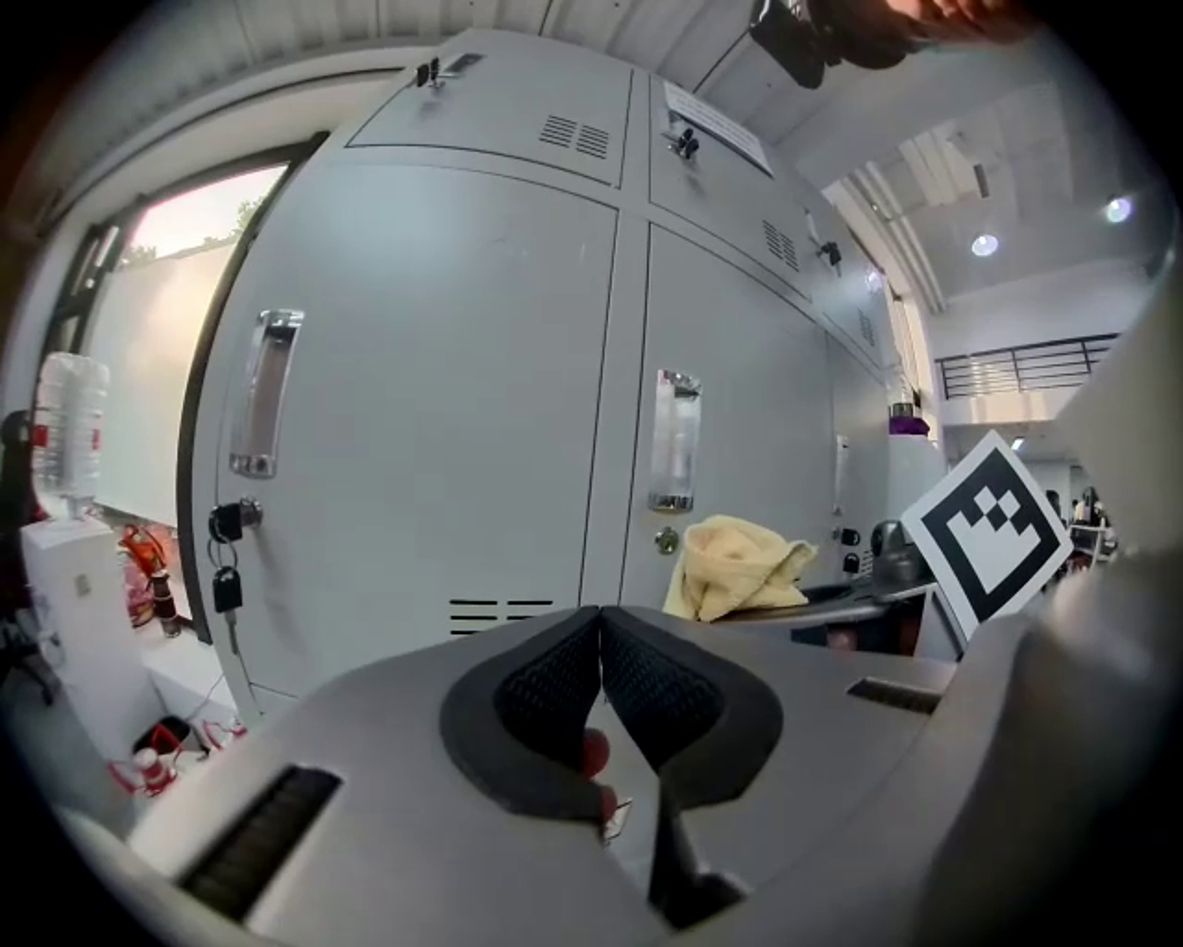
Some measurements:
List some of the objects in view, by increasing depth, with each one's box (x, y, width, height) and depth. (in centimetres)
yellow cloth: [664, 516, 153, 105]; 11.7 cm
gray metal cabinet: [621, 228, 213, 379]; 24.6 cm

